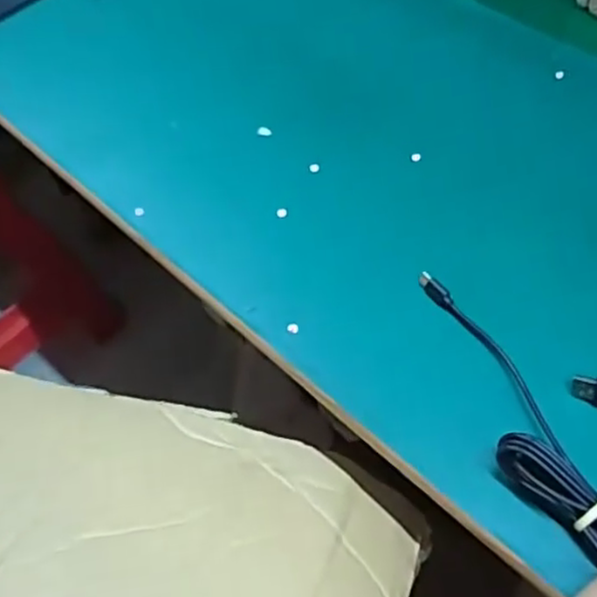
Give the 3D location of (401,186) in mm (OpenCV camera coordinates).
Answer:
(75, -80, 490)

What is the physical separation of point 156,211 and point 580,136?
0.305 metres

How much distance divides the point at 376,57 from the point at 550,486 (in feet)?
1.195

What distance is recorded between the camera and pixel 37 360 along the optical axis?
1276 mm

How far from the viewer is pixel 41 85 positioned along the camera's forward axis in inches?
22.72

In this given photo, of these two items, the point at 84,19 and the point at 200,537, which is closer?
the point at 200,537

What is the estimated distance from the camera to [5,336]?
44.52 inches

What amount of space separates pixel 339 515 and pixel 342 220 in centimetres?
19.8

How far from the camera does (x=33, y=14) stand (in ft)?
2.089

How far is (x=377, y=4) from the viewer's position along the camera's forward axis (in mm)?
592

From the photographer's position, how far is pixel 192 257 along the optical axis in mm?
464

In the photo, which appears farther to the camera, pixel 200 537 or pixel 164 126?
pixel 164 126

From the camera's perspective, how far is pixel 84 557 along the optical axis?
366 millimetres

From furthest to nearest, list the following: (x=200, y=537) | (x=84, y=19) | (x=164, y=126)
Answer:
(x=84, y=19) → (x=164, y=126) → (x=200, y=537)

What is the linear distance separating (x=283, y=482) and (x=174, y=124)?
0.937 feet

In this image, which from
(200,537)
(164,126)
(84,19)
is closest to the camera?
(200,537)

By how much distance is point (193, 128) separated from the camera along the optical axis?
538 millimetres

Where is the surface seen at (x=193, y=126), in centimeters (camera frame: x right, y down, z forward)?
(-7.9, -13.3, 53.9)

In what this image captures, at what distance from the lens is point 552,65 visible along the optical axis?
527mm

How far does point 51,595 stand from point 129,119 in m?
0.350

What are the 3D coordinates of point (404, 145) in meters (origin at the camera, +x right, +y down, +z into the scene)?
(0.078, -0.112, 0.499)

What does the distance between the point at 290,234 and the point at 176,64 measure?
212 mm
